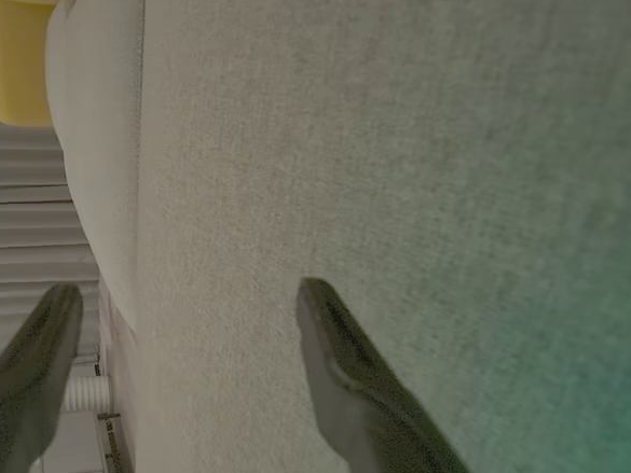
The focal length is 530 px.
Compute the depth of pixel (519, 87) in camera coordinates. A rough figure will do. 10 centimetres
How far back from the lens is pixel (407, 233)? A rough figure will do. 12 centimetres
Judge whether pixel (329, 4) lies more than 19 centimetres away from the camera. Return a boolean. false
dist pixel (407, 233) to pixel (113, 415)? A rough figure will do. 350 centimetres
